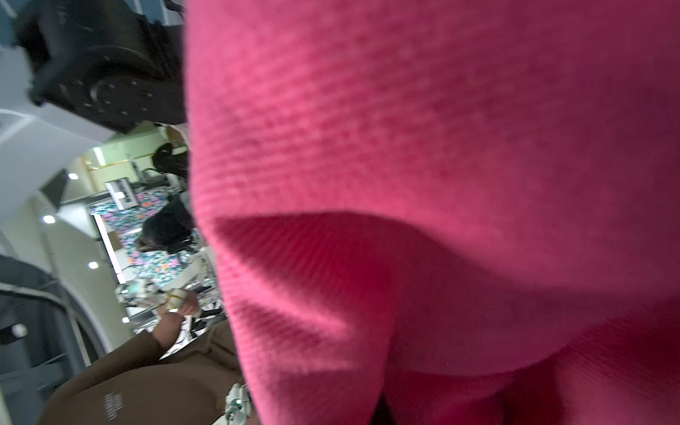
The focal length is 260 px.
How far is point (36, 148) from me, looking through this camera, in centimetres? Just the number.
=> 18.9
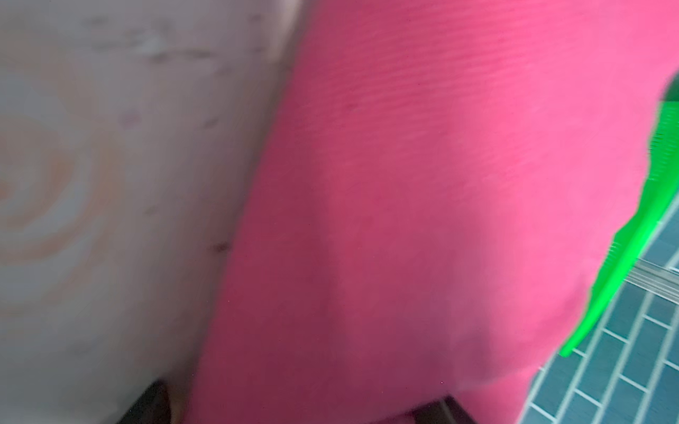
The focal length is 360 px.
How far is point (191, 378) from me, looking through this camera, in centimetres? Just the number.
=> 9.9
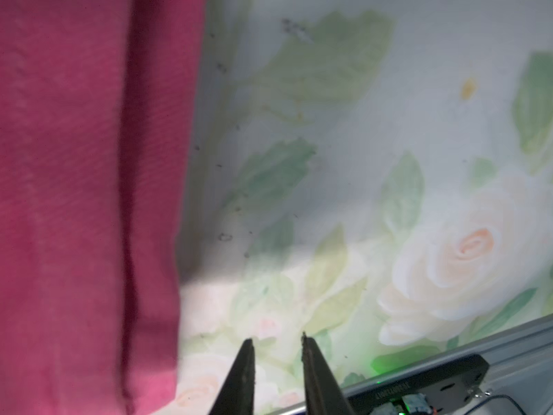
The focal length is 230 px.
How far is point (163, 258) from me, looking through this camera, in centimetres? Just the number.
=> 9.1
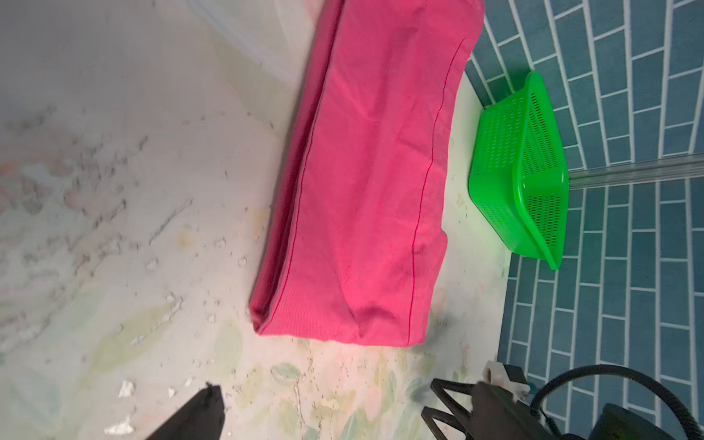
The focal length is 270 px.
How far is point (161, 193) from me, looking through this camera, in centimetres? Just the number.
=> 19.1
